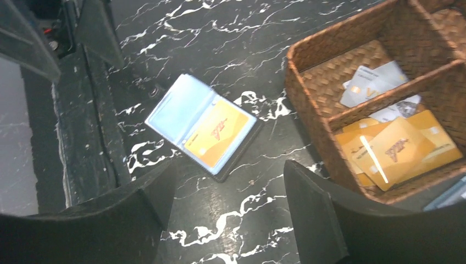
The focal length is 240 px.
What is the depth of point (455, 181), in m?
0.277
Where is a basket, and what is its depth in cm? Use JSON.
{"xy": [392, 32], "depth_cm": 30.4}
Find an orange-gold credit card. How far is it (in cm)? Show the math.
Location: (211, 139)
Edges: (198, 157), (235, 108)
Size in the image = sqrt((235 - 198)**2 + (157 - 108)**2) = 61 px
Real size ~ 8.6 cm
Distance from the camera = focal length * real size / size in the image = 240 * 8.6 / 61 = 33.8 cm
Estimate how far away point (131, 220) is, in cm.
8.2
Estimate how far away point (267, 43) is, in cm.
36.6
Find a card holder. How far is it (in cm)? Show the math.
Location: (199, 121)
Edges: (183, 152), (222, 97)
Size in the image = sqrt((222 - 183)**2 + (152 - 97)**2) = 67 px
Real size ~ 9.6 cm
Distance from the camera = focal length * real size / size in the image = 240 * 9.6 / 67 = 34.4 cm
